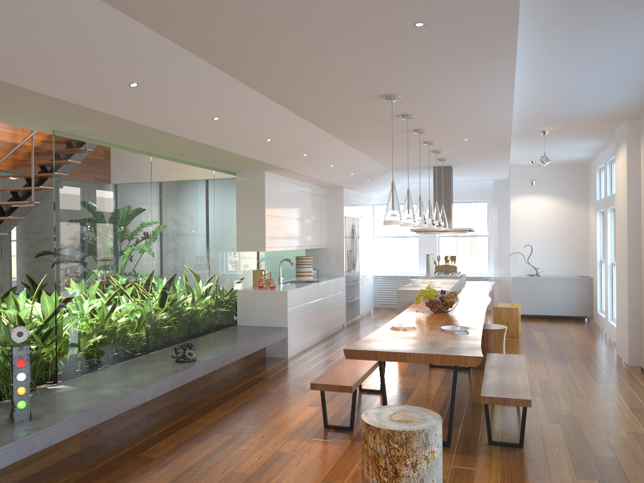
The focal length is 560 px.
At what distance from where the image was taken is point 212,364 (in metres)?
4.99

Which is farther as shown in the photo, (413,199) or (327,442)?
(413,199)

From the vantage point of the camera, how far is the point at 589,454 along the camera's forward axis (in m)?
3.67

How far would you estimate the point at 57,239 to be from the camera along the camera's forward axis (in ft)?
13.7

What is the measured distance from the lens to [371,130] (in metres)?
5.64

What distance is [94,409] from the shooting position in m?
3.55

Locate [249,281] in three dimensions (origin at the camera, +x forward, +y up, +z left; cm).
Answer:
(729, -52, 95)

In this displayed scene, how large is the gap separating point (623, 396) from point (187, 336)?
166 inches

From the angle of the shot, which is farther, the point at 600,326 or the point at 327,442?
the point at 600,326

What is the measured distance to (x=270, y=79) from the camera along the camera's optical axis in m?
3.80

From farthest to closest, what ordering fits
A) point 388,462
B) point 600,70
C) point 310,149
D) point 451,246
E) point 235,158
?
point 451,246 → point 310,149 → point 235,158 → point 600,70 → point 388,462

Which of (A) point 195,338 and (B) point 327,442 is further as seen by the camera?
(A) point 195,338

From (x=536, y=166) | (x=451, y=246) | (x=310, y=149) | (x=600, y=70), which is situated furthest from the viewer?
(x=451, y=246)

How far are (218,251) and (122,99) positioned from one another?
3163 millimetres

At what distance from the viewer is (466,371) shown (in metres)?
5.94

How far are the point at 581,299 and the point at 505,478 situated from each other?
23.0ft

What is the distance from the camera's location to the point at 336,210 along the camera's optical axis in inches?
359

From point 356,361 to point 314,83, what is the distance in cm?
231

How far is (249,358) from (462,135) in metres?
3.42

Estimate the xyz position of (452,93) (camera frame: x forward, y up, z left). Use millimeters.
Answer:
(4220, 1121, -988)

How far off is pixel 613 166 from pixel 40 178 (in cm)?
754

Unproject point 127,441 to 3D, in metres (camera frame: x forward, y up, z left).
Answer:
(3.99, -1.43, 1.39)

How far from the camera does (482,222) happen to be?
435 inches
